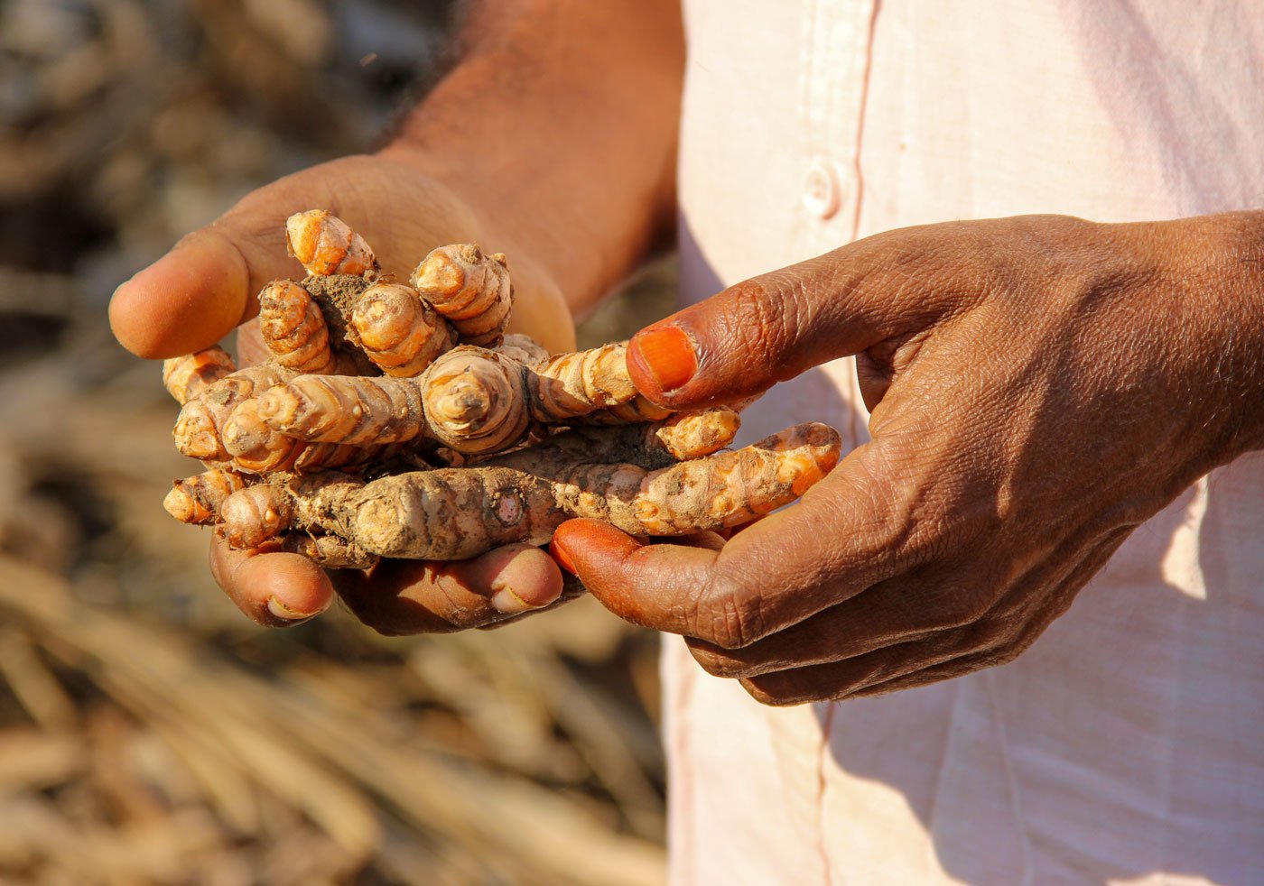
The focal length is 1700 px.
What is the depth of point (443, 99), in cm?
46.8
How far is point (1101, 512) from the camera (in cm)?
32.3
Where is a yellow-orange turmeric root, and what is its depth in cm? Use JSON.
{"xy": [539, 500], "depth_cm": 36.0}
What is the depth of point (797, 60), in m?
0.384
